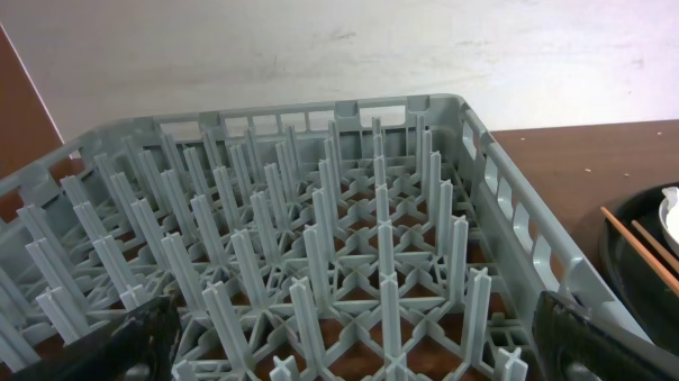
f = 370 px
From the wrist camera, does the small black tray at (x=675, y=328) show up left or right of the gripper?
Answer: Right.
Tool tip moves 7 inches along its heading. Still short of the small black tray afterwards? Answer yes or no.
Answer: No.
